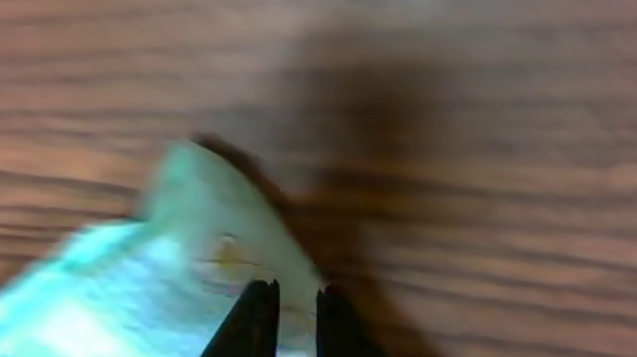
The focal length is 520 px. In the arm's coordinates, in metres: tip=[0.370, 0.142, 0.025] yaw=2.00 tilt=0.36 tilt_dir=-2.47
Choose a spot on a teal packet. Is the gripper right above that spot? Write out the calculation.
Teal packet: at (113, 312)
Spot straight below the gripper: (312, 255)
Error right in the picture ≈ -0.046 m
Error up in the picture ≈ -0.013 m
Picture right, in the arm's axes = (cos(yaw), sin(yaw)) = (cos(2.00), sin(2.00)) = (-0.416, 0.909)
Picture up, in the arm's axes = (-sin(yaw), cos(yaw)) = (-0.909, -0.416)
Move = error right · picture right + error up · picture up = -0.046 · (-0.416, 0.909) + (-0.013) · (-0.909, -0.416) = (0.031, -0.036) m
Target = tip + move = (0.370, 0.142) + (0.031, -0.036) = (0.401, 0.106) m
Length of the move = √(0.031² + (-0.036)²) = 0.048 m
Lined up (within 0.02 m)? 0.048 ≥ 0.02, so no
